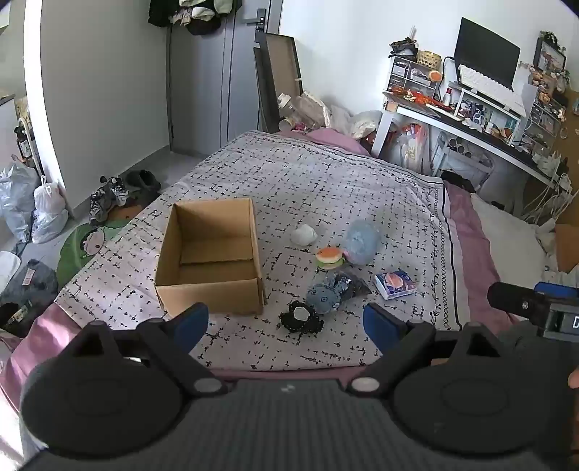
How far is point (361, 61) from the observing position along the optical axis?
107.1 cm

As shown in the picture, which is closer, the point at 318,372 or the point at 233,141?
the point at 318,372

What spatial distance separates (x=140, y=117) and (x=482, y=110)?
1.940 m

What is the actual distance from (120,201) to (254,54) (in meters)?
0.999

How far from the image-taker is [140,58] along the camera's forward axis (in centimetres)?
114.8

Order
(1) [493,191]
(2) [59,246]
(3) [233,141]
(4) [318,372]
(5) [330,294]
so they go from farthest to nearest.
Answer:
(1) [493,191], (2) [59,246], (3) [233,141], (5) [330,294], (4) [318,372]

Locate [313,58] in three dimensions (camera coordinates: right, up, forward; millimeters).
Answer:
(140, 939, 1146)

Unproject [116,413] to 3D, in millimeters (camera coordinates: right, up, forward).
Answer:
(-40, -40, 44)

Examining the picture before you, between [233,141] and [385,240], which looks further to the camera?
[233,141]

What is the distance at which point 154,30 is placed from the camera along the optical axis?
3.650ft

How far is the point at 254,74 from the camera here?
129.2 centimetres

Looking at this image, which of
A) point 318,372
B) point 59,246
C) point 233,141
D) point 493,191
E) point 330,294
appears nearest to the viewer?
point 318,372

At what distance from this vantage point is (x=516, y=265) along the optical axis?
0.584m

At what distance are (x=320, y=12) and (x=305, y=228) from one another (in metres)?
1.193

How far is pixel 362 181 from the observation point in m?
0.760

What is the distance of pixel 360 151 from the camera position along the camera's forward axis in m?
0.975

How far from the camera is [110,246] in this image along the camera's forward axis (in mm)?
472

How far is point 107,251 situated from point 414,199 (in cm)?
80.1

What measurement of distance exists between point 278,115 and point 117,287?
0.947 metres

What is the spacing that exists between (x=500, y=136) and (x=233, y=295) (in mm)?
1333

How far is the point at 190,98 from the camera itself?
1.503 metres

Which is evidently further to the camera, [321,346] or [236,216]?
[236,216]

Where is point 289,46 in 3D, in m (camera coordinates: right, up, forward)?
(0.014, 0.982, 1.097)
